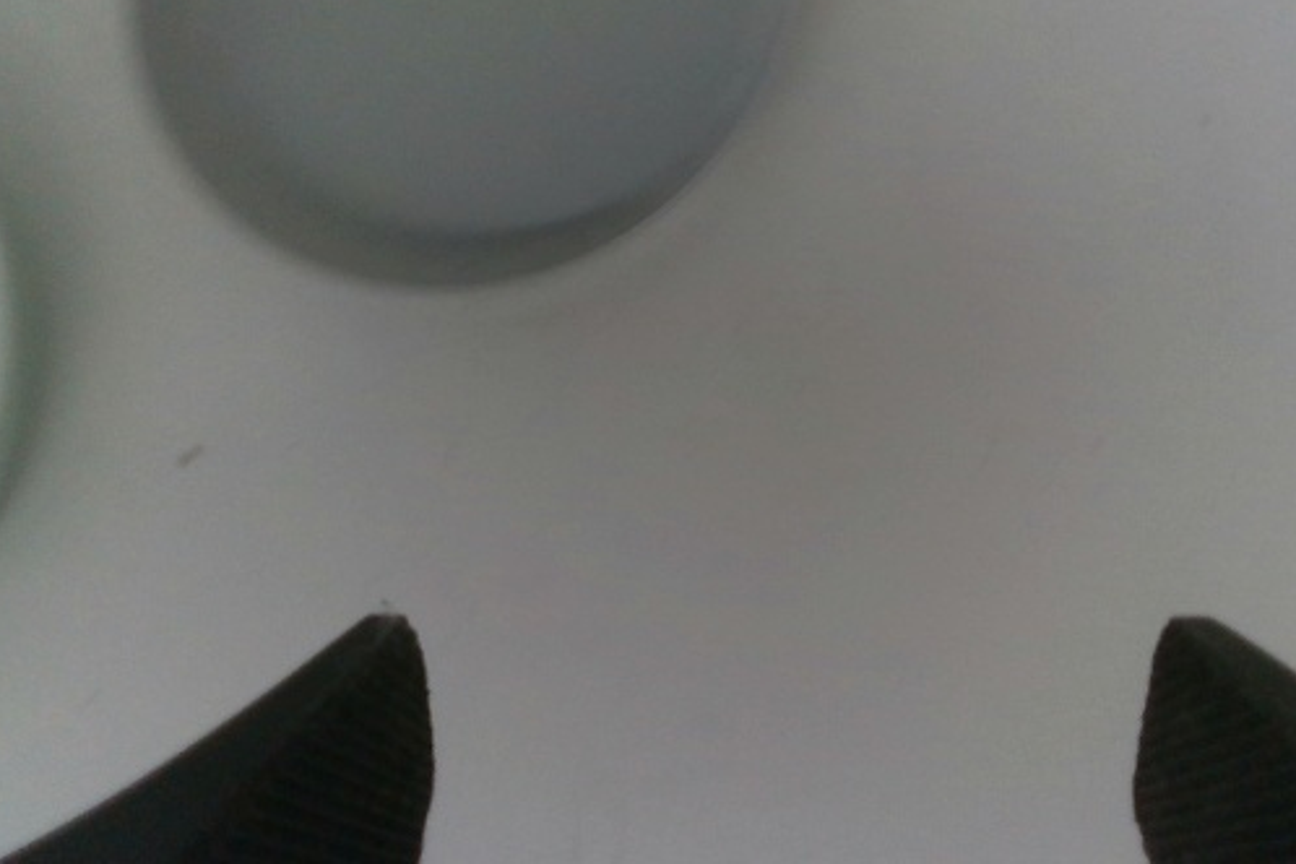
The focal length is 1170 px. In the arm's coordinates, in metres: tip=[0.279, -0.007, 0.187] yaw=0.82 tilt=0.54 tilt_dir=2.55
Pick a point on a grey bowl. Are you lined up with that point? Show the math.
Grey bowl: pixel (472, 84)
Spot straight below the gripper: (808, 657)
Gap right in the picture ≈ -0.091 m
Gap up in the picture ≈ 0.155 m
Picture right, in the arm's axes = (cos(yaw), sin(yaw)) = (cos(0.82), sin(0.82)) = (0.682, 0.731)
Picture up, in the arm's axes = (-sin(yaw), cos(yaw)) = (-0.731, 0.682)
Move = gap right × picture right + gap up × picture up = -0.091 × (0.682, 0.731) + 0.155 × (-0.731, 0.682) = (-0.175, 0.039) m
New position = tip + move = (0.279, -0.007) + (-0.175, 0.039) = (0.104, 0.032) m
Length of the move = √((-0.175)² + 0.039²) = 0.179 m
Lined up (within 0.02 m)? 0.179 ≥ 0.02, so no
